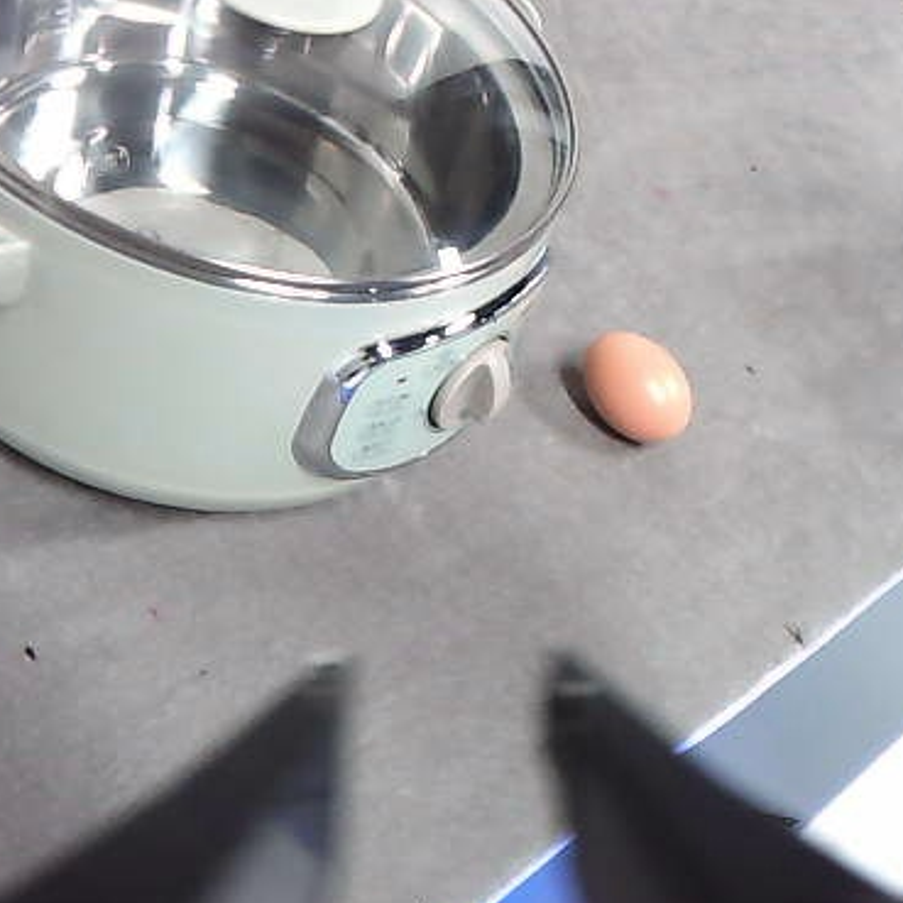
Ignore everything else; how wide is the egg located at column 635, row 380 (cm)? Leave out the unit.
4.6
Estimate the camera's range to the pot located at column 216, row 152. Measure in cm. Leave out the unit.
50.0
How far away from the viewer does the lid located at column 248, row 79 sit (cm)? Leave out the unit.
48.2
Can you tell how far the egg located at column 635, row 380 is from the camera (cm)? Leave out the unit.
51.3
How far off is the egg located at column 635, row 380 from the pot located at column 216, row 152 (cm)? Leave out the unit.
21.6
